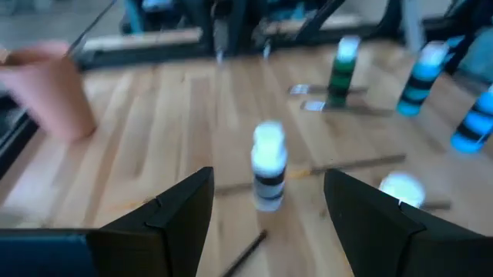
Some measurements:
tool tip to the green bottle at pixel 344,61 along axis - 29 cm
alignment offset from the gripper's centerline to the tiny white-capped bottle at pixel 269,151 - right by 1 cm; down by 3 cm
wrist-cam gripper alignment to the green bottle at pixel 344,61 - right by 13 cm; up by 4 cm
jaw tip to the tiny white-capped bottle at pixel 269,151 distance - 11 cm
